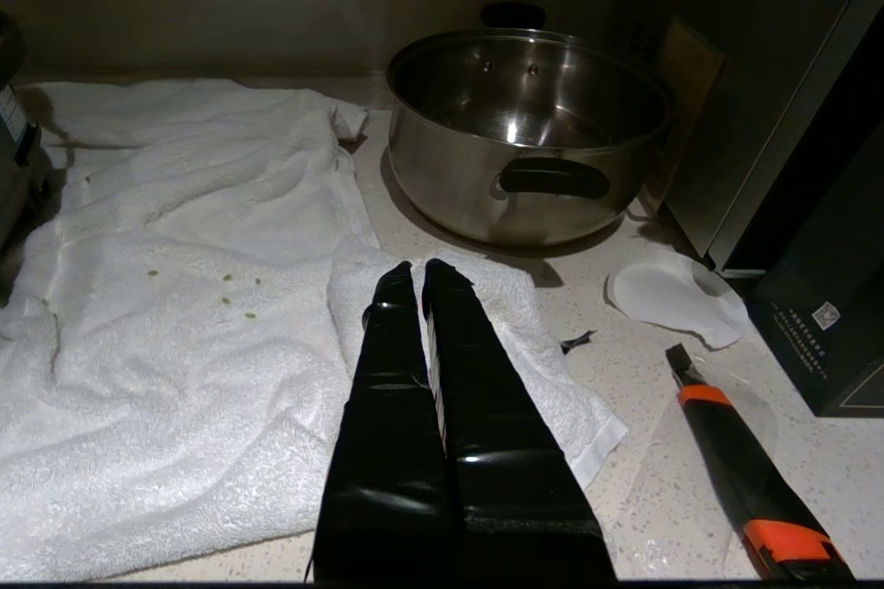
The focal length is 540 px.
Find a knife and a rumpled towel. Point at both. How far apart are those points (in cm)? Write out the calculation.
Knife: pixel (749, 467), depth ≈ 31.8 cm
Rumpled towel: pixel (182, 274), depth ≈ 43.2 cm
Difference across the image ≈ 39.6 cm
Depth difference = 43.2 − 31.8 = 11.4 cm
Total distance = √(difference across the image² + depth difference²) = √(39.6² + 11.4²) = 41.2 cm
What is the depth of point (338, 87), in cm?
65.1
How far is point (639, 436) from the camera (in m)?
0.35
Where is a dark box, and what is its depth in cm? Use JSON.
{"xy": [841, 274], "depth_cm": 35.8}
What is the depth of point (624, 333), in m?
0.41
